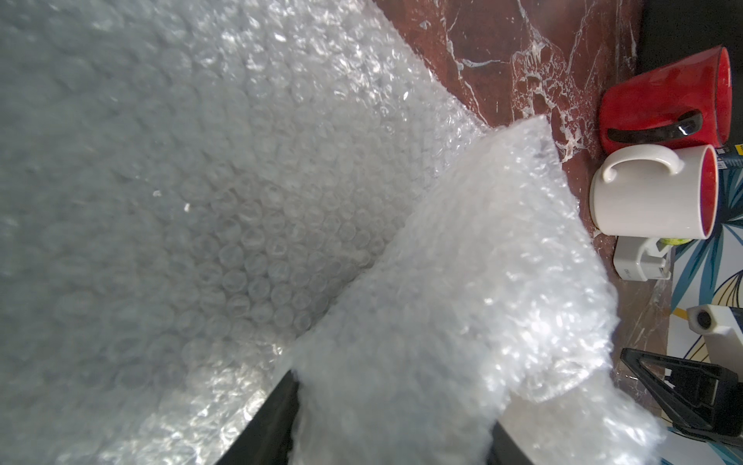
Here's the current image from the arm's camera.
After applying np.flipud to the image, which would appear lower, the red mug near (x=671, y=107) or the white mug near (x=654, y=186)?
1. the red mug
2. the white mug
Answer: 1
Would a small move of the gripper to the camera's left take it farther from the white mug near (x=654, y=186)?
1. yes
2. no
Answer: 1
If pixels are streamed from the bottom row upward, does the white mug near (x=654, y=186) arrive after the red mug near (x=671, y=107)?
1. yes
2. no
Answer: 2
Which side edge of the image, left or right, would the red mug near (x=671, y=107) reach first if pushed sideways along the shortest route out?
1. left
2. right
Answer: 2
